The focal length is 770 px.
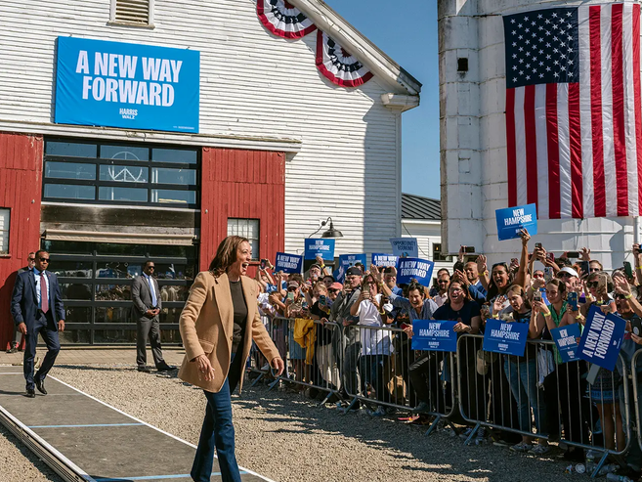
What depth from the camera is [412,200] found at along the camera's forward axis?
31.3 metres

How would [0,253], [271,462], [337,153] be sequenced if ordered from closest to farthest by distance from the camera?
1. [271,462]
2. [0,253]
3. [337,153]

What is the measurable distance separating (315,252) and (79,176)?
20.9 ft

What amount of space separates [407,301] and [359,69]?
1229cm

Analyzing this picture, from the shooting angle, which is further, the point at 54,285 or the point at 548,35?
the point at 548,35

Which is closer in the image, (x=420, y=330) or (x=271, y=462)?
(x=271, y=462)

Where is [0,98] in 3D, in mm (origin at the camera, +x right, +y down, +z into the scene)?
(-7677, -3418, 18139)

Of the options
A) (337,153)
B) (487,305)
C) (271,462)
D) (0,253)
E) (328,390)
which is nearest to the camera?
(271,462)

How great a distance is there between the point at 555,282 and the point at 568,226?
1234 cm

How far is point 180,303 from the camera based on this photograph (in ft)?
64.3

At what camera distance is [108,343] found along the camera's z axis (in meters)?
18.8

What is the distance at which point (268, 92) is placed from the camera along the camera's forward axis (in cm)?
2073

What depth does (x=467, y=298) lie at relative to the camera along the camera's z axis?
9501 mm

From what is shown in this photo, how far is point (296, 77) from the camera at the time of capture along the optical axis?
69.1 feet

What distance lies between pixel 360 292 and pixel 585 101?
12.1 meters

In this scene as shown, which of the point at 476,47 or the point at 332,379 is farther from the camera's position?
the point at 476,47

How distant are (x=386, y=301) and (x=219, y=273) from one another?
5660mm

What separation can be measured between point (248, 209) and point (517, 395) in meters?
12.6

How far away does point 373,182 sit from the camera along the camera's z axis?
21587 millimetres

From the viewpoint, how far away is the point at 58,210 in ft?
60.8

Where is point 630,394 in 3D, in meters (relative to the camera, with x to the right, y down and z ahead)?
(2.95, 1.46, 7.51)

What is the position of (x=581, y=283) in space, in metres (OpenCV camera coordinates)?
(3.13, 0.51, 9.44)

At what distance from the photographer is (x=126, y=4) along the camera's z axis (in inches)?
772
